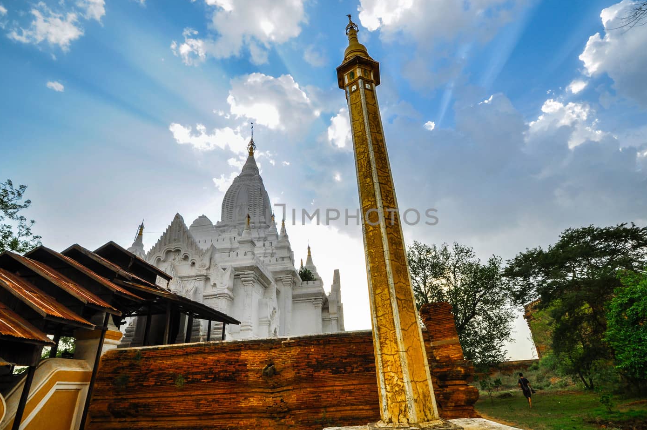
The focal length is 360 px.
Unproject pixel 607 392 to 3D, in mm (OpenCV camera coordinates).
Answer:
(13137, 8201, 16595)

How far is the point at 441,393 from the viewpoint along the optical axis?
244 inches

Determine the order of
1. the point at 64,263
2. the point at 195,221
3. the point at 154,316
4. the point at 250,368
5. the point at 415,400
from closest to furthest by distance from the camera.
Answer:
the point at 415,400, the point at 250,368, the point at 64,263, the point at 154,316, the point at 195,221

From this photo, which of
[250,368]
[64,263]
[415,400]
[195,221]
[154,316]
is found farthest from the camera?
[195,221]

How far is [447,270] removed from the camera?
776 inches

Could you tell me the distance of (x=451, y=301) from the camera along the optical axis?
18.9 m

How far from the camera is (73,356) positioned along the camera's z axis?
25.0ft

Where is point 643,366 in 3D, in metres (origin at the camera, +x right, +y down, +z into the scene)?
(9.68, 4.56, 10.84)

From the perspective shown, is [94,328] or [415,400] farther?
[94,328]

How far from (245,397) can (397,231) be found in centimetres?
411

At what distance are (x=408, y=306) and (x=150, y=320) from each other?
9.27 metres

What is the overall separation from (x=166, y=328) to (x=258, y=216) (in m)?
18.7

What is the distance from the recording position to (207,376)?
6731mm

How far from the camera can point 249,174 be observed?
105 ft

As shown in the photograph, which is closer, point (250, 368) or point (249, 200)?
point (250, 368)

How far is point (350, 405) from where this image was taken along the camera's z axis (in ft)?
20.4

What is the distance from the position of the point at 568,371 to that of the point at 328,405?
21183mm

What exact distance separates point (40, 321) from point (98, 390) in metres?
1.71

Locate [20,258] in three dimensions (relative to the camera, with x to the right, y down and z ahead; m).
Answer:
(-6.41, 0.91, 7.83)

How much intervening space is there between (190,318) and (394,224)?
368 inches

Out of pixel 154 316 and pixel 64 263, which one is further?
pixel 154 316

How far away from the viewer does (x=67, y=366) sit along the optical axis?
6819 mm

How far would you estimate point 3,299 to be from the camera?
709 cm
